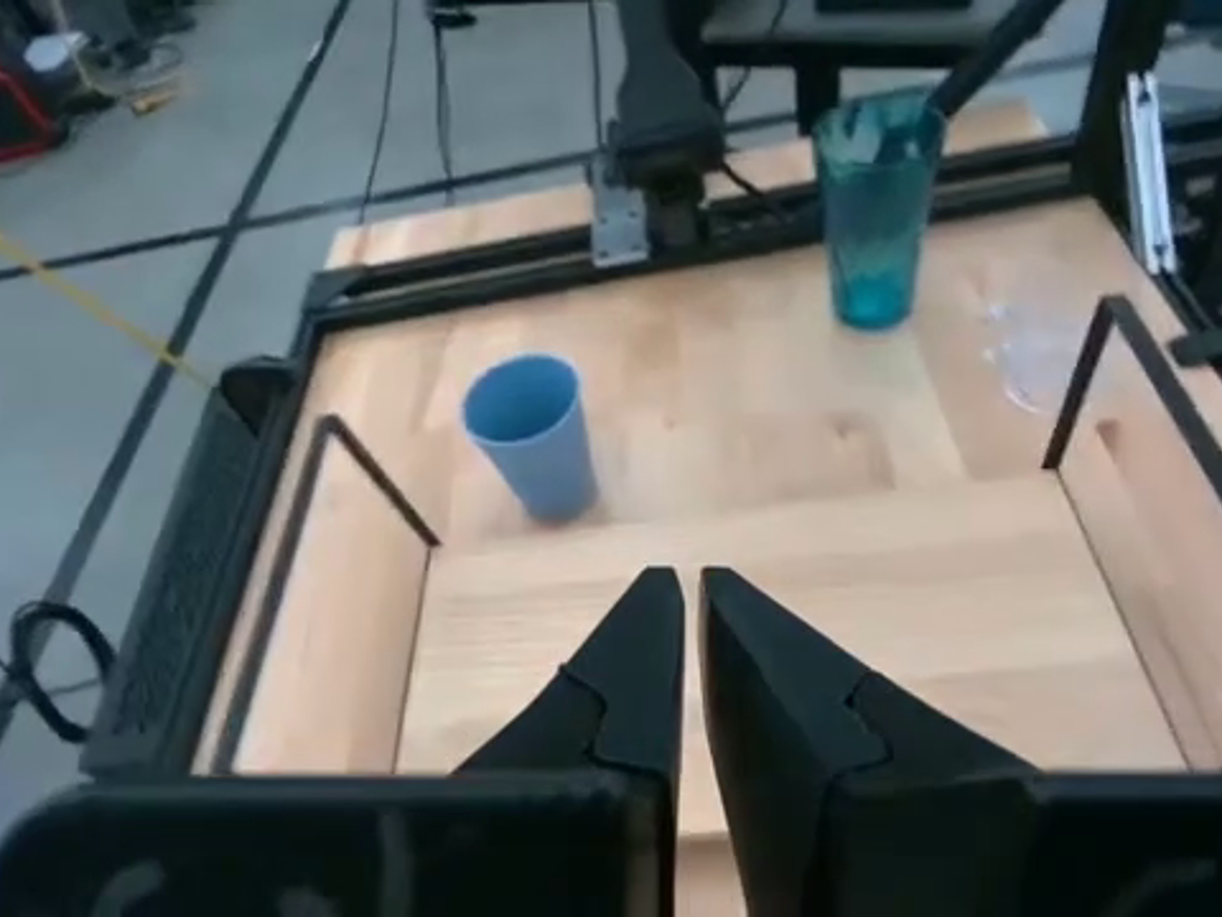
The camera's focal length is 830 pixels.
Operator: If the robot visits the tall teal translucent faceted tumbler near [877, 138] first and then the blue cup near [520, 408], which way does it travel between them, right or left?
(1) left
(2) right
Robot: 1
Operator: If the column index for the blue cup were accidentally copied from the tall teal translucent faceted tumbler, would it be too small or too large, with columns numbered left to right?
(1) too small
(2) too large
Robot: 2
Operator: Viewing this photo on a small screen that starts at the top and scrolls down, which of the tall teal translucent faceted tumbler or the blue cup comes into view last?
(1) the tall teal translucent faceted tumbler
(2) the blue cup
Robot: 2
Operator: Pulling a blind down over this picture from the top, which disappears first: the blue cup or the tall teal translucent faceted tumbler?
(1) the blue cup
(2) the tall teal translucent faceted tumbler
Robot: 2
